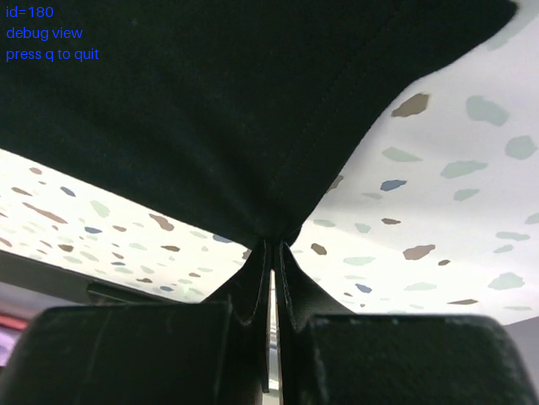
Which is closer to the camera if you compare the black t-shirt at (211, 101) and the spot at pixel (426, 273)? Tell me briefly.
Looks like the black t-shirt at (211, 101).
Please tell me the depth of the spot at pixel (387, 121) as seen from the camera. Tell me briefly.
Roughly 11.8 cm.
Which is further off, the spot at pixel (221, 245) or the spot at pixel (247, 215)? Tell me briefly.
The spot at pixel (221, 245), by depth.
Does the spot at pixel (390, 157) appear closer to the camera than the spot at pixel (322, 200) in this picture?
yes
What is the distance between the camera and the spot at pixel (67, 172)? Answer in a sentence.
The spot at pixel (67, 172) sits about 18.2 cm away.
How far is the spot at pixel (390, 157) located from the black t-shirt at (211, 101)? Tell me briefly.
About 7.3 cm, straight-line.
